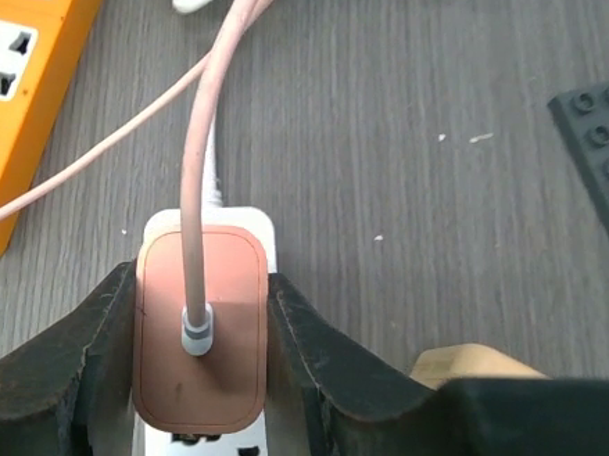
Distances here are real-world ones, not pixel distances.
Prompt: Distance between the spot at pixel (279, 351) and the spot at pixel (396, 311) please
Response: ~6.1 inches.

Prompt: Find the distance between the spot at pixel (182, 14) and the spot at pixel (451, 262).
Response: ~6.5 inches.

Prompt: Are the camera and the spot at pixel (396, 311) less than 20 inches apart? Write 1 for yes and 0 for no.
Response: 1

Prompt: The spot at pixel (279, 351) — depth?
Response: ~4.2 inches.

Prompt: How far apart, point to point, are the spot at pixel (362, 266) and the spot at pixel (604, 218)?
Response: ~4.2 inches.

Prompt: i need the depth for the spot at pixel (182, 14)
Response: ~10.9 inches.

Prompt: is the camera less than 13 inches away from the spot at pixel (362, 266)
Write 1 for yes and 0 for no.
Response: 1

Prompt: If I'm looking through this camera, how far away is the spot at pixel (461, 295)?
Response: ~10.3 inches.

